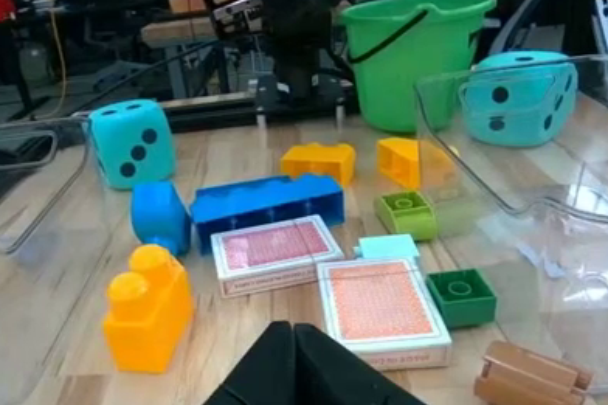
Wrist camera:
Advance the TCP 40 centimetres along its approach direction: would it remain short of the cards at <379, 303>?
No.

lateral delta fingertips to the cards at <379, 303>
Right by 6.9 centimetres.

